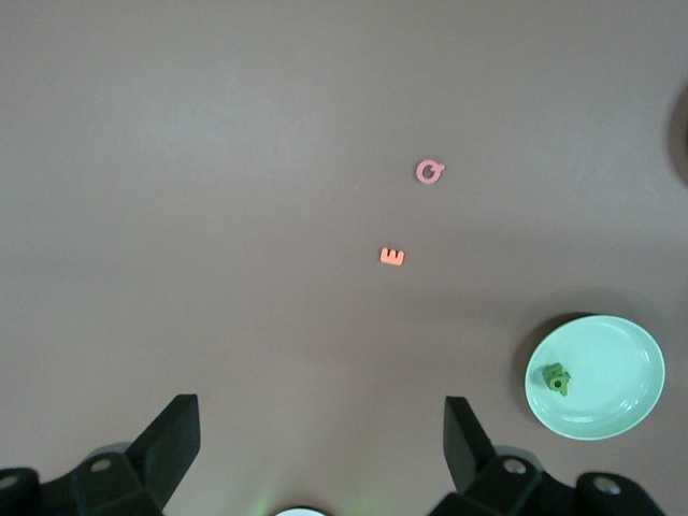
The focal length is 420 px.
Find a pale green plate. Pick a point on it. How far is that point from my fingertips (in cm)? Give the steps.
Where the fingertips would meet: at (321, 420), depth ≈ 16.4 cm
Pale green plate: at (613, 360), depth ≈ 62.3 cm
Forward = object depth − fingertip depth = 62.3 − 16.4 = 45.9 cm
Right of the fingertips ≈ 41.2 cm
Down from the fingertips ≈ 8.6 cm
Straight-line distance = √(forward² + right² + down²) = √(45.9² + 41.2² + 8.6²) = 62.3 cm
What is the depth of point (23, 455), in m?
0.720
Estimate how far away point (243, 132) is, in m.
0.590
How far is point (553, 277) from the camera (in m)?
0.607
